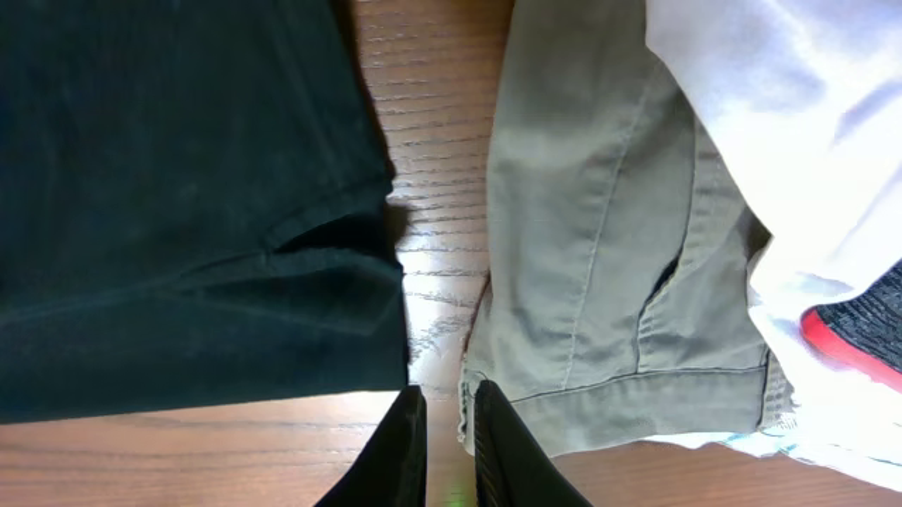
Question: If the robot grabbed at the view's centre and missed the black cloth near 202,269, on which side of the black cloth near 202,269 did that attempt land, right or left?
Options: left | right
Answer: right

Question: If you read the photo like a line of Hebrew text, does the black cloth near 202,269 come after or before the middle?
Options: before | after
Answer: after

